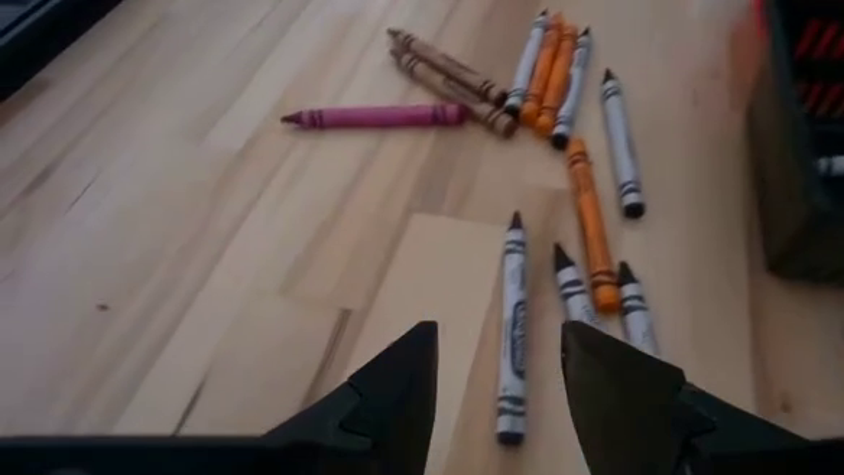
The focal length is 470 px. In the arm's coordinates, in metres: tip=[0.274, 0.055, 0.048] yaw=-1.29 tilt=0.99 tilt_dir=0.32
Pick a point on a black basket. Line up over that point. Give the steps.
Black basket: at (836, 244)
Spot straight below the gripper: (506, 414)
Gap right in the image ≈ 0.103 m
Gap up in the image ≈ 0.039 m
Image right, in the arm's axes = (cos(yaw), sin(yaw)) = (cos(-1.29), sin(-1.29)) = (0.277, -0.961)
Image up, in the arm's axes = (-sin(yaw), cos(yaw)) = (0.961, 0.277)
Move = gap right × image right + gap up × image up = 0.103 × (0.277, -0.961) + 0.039 × (0.961, 0.277) = (0.066, -0.088) m
Goal = tip + move = (0.274, 0.055) + (0.066, -0.088) = (0.340, -0.033) m
Length of the move = √(0.066² + (-0.088)²) = 0.110 m
Already lined up (within 0.02 m)? 0.110 ≥ 0.02, so no
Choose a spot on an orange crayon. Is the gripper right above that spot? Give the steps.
Orange crayon: at (601, 275)
Spot straight below the gripper: (506, 414)
Gap right in the image ≈ 0.038 m
Gap up in the image ≈ 0.050 m
Image right, in the arm's axes = (cos(yaw), sin(yaw)) = (cos(-1.29), sin(-1.29)) = (0.277, -0.961)
Image up, in the arm's axes = (-sin(yaw), cos(yaw)) = (0.961, 0.277)
Move = gap right × image right + gap up × image up = 0.038 × (0.277, -0.961) + 0.050 × (0.961, 0.277) = (0.059, -0.023) m
Goal = tip + move = (0.274, 0.055) + (0.059, -0.023) = (0.333, 0.032) m
Length of the move = √(0.059² + (-0.023)²) = 0.063 m
Lined up (within 0.02 m)? 0.063 ≥ 0.02, so no
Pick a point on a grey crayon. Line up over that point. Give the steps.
Grey crayon: at (612, 91)
Spot straight below the gripper: (506, 414)
Gap right in the image ≈ 0.058 m
Gap up in the image ≈ 0.152 m
Image right, in the arm's axes = (cos(yaw), sin(yaw)) = (cos(-1.29), sin(-1.29)) = (0.277, -0.961)
Image up, in the arm's axes = (-sin(yaw), cos(yaw)) = (0.961, 0.277)
Move = gap right × image right + gap up × image up = 0.058 × (0.277, -0.961) + 0.152 × (0.961, 0.277) = (0.162, -0.014) m
Goal = tip + move = (0.274, 0.055) + (0.162, -0.014) = (0.436, 0.041) m
Length of the move = √(0.162² + (-0.014)²) = 0.163 m
Already lined up (within 0.02 m)? 0.163 ≥ 0.02, so no
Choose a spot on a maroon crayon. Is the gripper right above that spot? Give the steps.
Maroon crayon: at (419, 114)
Spot straight below the gripper: (506, 414)
Gap right in the image ≈ -0.035 m
Gap up in the image ≈ 0.143 m
Image right, in the arm's axes = (cos(yaw), sin(yaw)) = (cos(-1.29), sin(-1.29)) = (0.277, -0.961)
Image up, in the arm's axes = (-sin(yaw), cos(yaw)) = (0.961, 0.277)
Move = gap right × image right + gap up × image up = -0.035 × (0.277, -0.961) + 0.143 × (0.961, 0.277) = (0.128, 0.073) m
Goal = tip + move = (0.274, 0.055) + (0.128, 0.073) = (0.402, 0.128) m
Length of the move = √(0.128² + 0.073²) = 0.147 m
Lined up (within 0.02 m)? 0.147 ≥ 0.02, so no
